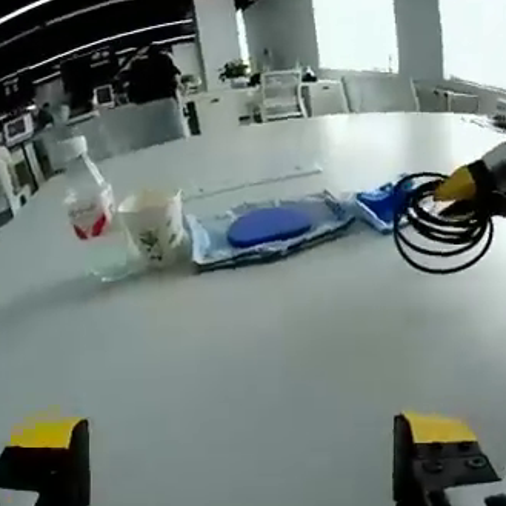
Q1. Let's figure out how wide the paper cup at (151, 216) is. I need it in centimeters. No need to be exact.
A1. 7 centimeters

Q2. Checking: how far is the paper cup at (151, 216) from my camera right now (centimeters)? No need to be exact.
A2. 34 centimeters

